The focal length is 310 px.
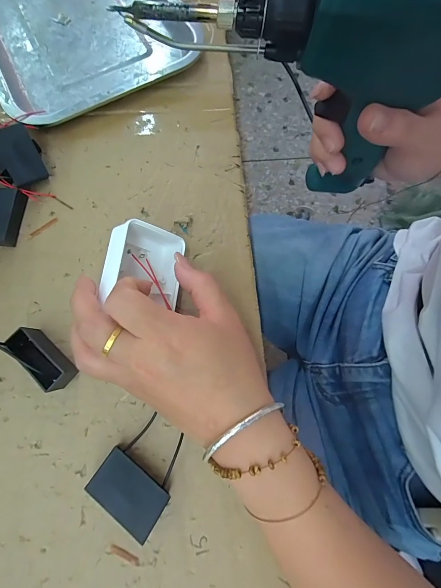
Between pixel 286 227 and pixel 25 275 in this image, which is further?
pixel 286 227

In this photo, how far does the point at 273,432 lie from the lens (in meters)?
0.20

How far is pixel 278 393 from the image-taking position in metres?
0.43

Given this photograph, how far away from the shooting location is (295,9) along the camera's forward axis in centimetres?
12.9

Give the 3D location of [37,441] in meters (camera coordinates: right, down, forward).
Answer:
(-0.132, 0.103, 0.225)

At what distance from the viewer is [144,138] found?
0.27 metres

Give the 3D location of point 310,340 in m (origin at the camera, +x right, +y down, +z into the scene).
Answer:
(0.111, 0.053, 0.419)

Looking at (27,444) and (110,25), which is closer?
(27,444)

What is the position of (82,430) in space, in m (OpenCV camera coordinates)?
(-0.101, 0.096, 0.229)

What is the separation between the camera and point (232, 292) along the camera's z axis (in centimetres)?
25.3

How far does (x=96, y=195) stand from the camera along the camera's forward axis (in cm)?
25.8

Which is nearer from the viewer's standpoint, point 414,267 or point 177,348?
point 177,348

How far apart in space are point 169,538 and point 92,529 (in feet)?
0.17

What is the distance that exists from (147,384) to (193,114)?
251 mm

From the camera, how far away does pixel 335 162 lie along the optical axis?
0.23 m

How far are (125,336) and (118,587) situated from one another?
0.16 meters

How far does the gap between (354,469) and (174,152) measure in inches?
14.95

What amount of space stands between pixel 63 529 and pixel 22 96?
1.197 ft

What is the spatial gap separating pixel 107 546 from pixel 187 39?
43.4cm

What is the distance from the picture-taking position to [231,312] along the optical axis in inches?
8.10

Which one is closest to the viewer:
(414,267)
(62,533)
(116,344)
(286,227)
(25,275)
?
(116,344)

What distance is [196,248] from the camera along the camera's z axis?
258 mm

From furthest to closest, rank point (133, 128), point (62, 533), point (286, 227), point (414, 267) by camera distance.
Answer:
point (286, 227) > point (414, 267) > point (133, 128) > point (62, 533)
